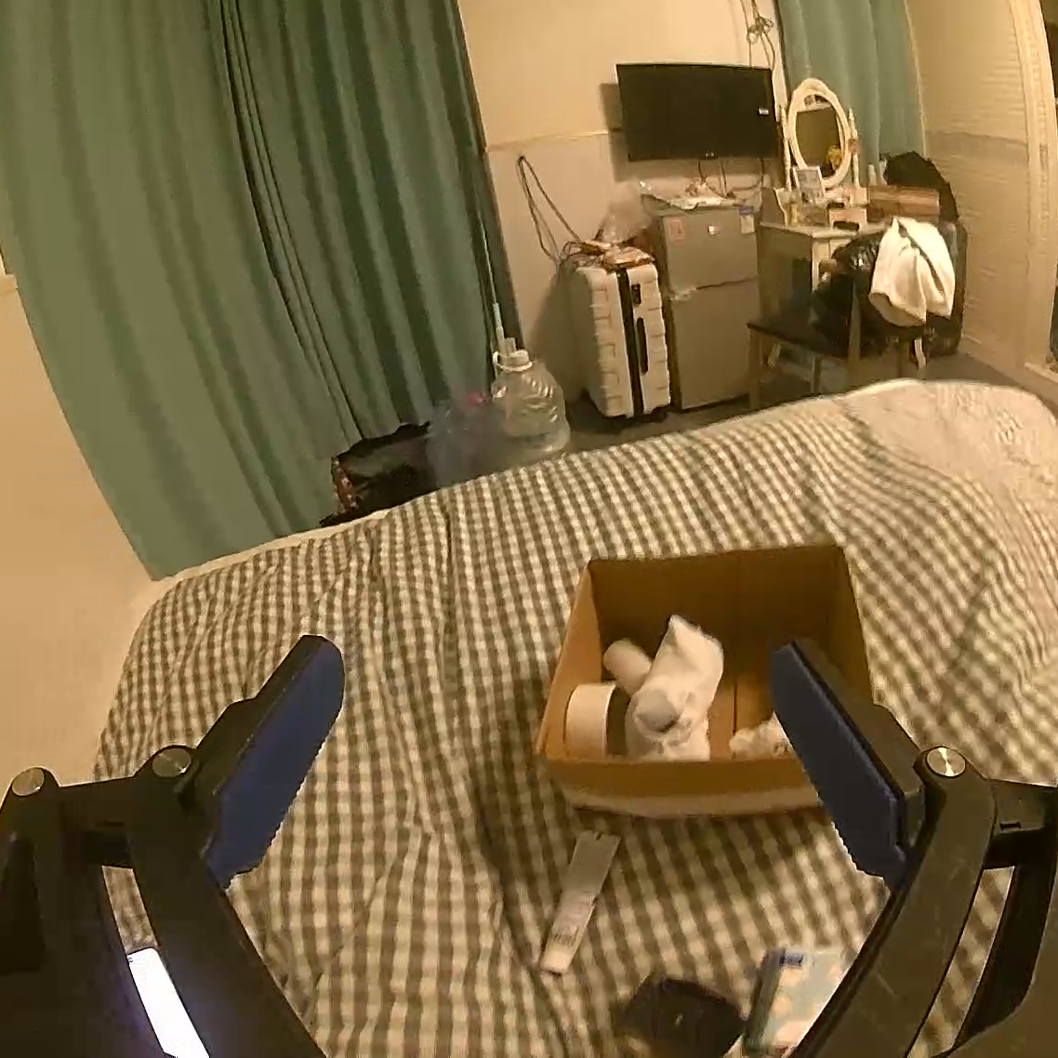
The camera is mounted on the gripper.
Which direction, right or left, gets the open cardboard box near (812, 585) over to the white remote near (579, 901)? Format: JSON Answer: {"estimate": "left"}
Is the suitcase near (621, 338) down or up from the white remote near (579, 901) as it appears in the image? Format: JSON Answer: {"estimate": "up"}
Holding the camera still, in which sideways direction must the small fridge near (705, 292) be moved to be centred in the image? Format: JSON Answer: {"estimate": "left"}
